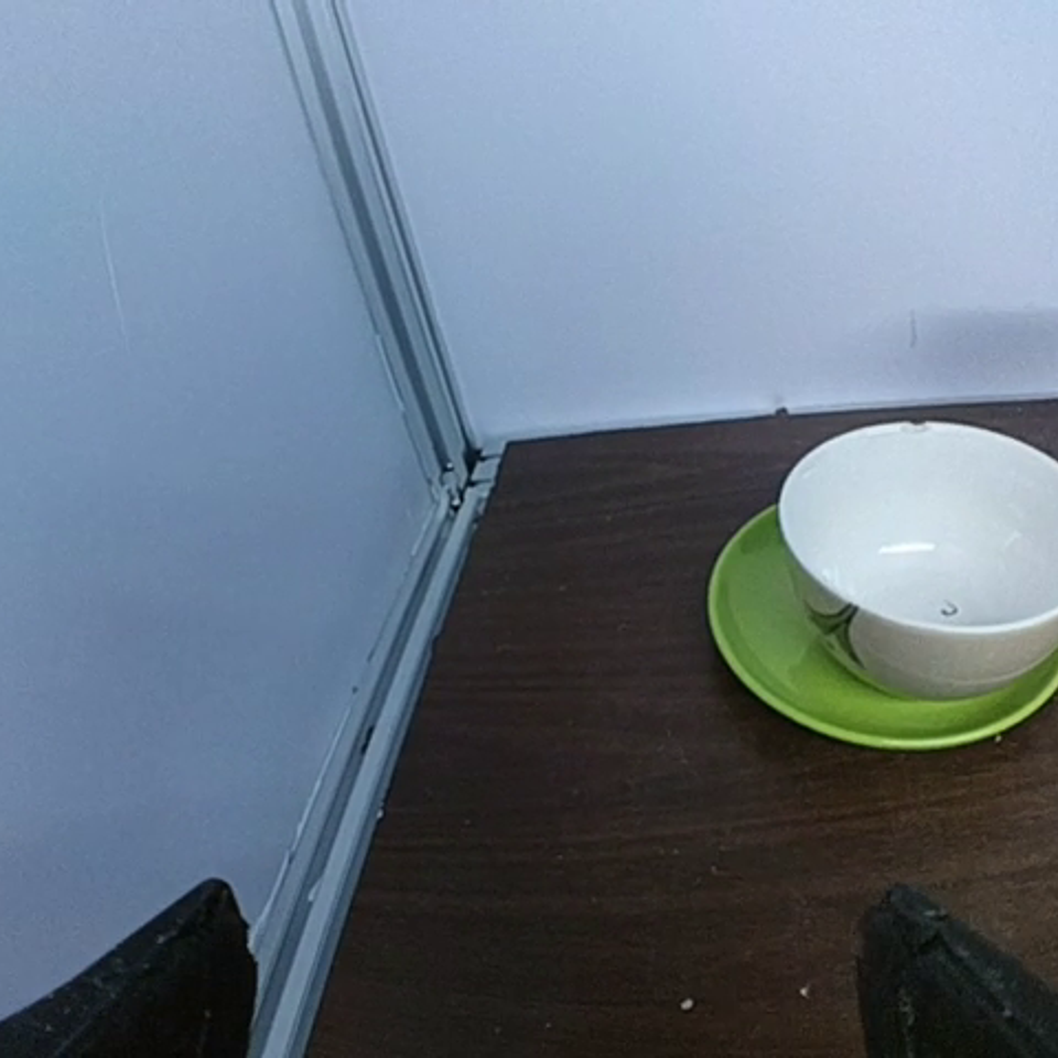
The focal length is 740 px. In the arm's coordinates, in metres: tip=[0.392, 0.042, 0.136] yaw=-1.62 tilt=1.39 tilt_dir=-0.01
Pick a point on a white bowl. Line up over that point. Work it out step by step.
White bowl: at (948, 545)
Going straight down, the gripper lands: below the image
Offset right in the image: about 0.143 m
Offset up in the image: about 0.176 m
Image right, in the arm's axes = (cos(yaw), sin(yaw)) = (cos(-1.62), sin(-1.62)) = (-0.049, -0.999)
Image up, in the arm's axes = (-sin(yaw), cos(yaw)) = (0.999, -0.049)
Move = offset right * image right + offset up * image up = 0.143 * (-0.049, -0.999) + 0.176 * (0.999, -0.049) = (0.169, -0.151) m
Goal = tip + move = (0.392, 0.042) + (0.169, -0.151) = (0.561, -0.109) m
Distance to move = sqrt(0.169^2 + (-0.151)^2) = 0.227 m
Lined up before moving (within 0.02 m)? 0.227 >= 0.02, so no
